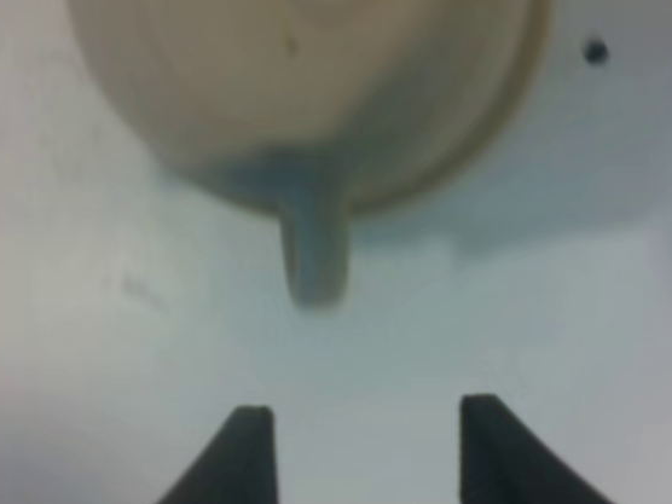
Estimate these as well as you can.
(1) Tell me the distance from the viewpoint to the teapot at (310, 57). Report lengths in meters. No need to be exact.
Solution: 0.20 m
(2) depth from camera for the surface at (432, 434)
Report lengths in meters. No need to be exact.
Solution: 0.23 m
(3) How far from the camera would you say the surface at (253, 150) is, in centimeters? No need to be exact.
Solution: 21 cm
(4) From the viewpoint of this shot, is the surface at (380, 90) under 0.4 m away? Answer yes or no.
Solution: yes
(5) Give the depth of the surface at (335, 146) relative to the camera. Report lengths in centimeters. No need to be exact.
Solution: 21 cm
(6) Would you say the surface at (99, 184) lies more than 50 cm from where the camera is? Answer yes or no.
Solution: no
